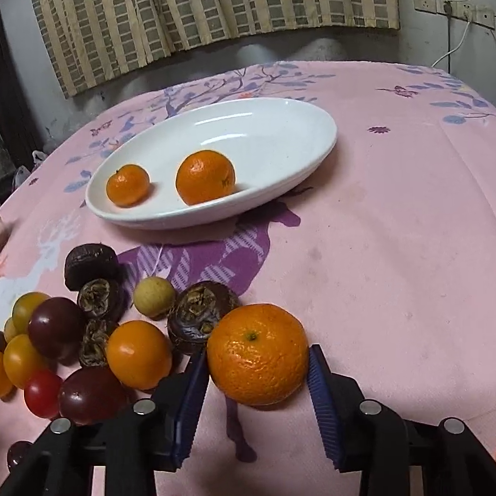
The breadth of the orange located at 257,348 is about 4.1 cm.
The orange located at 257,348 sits 10.7 cm from the camera.
